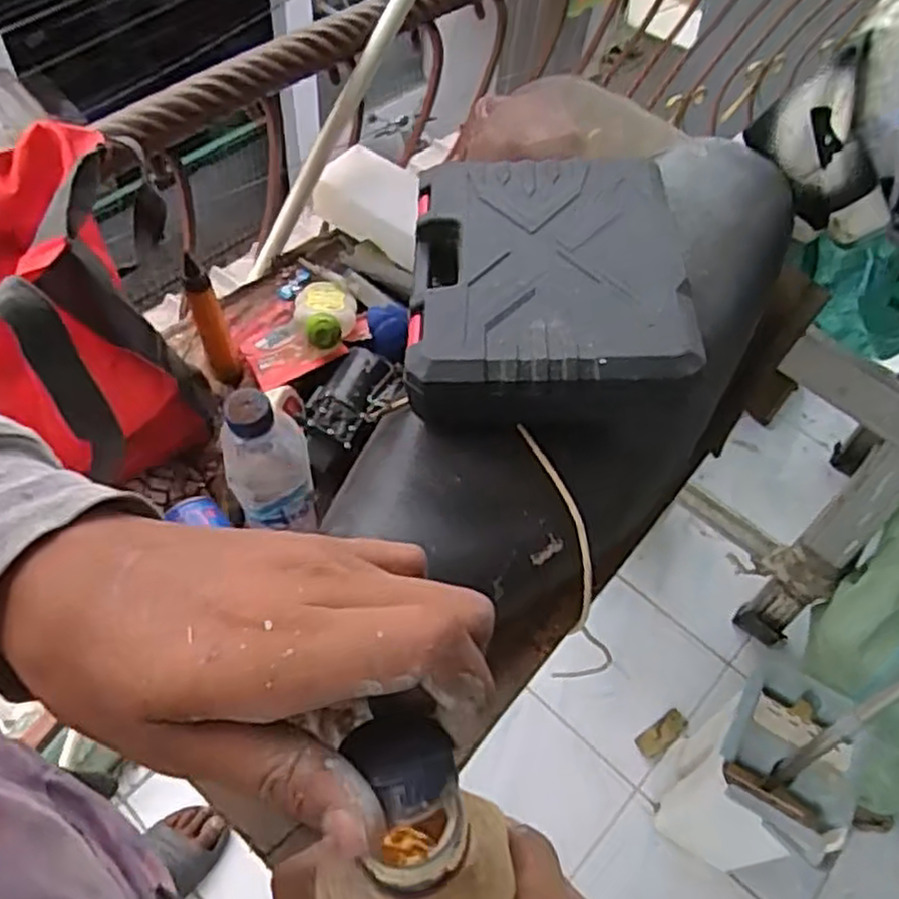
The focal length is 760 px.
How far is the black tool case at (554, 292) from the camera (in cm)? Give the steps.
Edge pixels: (405, 352), (705, 352)
Physical size ~ 27.5 cm
Size in the image = 705 - 405 = 300 px
Depth = focal length * physical size / size in the image = 760 * 27.5 / 300 = 69.7 cm
